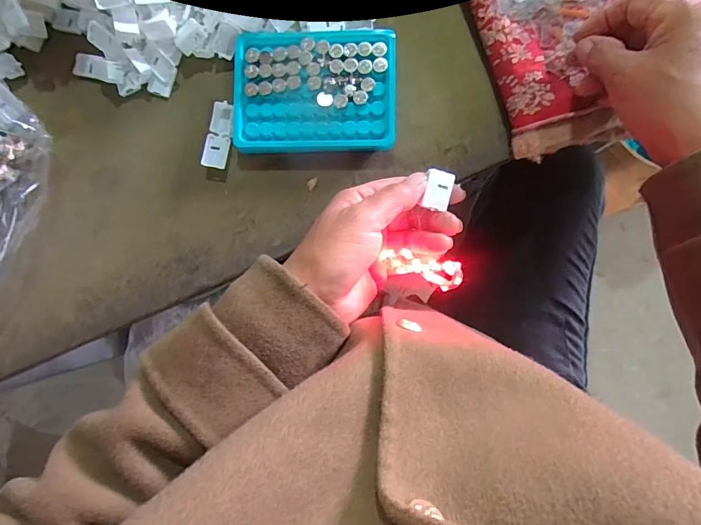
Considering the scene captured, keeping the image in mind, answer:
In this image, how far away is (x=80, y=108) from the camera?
1.212 feet

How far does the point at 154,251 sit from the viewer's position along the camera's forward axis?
364 mm

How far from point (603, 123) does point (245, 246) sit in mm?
303

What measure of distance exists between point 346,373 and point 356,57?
249 millimetres

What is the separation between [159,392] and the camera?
244mm

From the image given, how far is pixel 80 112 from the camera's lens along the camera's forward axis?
369 mm

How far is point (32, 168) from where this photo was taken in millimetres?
360

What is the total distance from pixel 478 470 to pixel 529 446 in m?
0.025

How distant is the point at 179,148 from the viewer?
364mm

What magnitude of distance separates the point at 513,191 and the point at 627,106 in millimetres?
163

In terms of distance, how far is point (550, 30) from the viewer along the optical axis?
326 mm

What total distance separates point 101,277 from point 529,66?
392mm

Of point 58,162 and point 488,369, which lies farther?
point 58,162

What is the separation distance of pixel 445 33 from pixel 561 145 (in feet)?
0.444

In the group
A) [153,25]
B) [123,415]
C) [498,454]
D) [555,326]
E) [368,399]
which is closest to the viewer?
[498,454]

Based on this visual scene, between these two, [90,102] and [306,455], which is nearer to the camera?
[306,455]

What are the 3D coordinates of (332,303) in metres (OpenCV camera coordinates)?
(-0.011, 0.025, 0.261)

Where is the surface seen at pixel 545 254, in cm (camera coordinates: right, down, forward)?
(19.1, -0.7, 40.5)

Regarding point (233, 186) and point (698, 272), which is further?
point (233, 186)

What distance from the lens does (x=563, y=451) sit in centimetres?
17.1

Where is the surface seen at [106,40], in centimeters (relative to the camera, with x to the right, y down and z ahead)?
(-19.7, -18.0, 34.7)

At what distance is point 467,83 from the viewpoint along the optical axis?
13.62 inches

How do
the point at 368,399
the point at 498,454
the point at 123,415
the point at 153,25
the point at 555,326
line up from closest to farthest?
the point at 498,454 < the point at 368,399 < the point at 123,415 < the point at 153,25 < the point at 555,326
